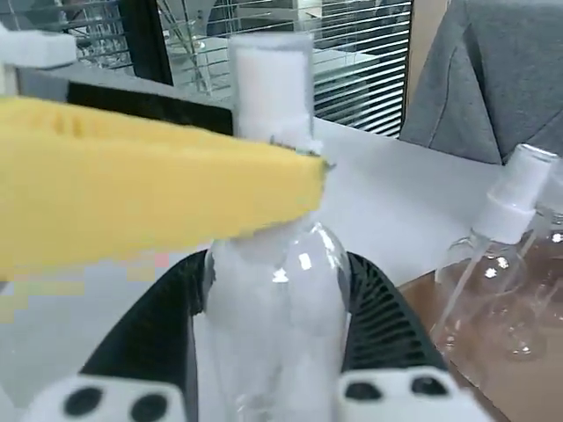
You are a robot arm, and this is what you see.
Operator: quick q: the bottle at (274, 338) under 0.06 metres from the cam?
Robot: nope
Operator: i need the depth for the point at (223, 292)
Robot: Around 0.117 metres.
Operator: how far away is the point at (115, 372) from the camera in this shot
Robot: The camera is 0.080 metres from the point at (115, 372).
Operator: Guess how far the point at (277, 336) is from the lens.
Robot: 0.120 metres or so.
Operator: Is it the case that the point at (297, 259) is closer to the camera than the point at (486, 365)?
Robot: yep
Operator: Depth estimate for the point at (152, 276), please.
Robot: Somewhere near 0.402 metres.
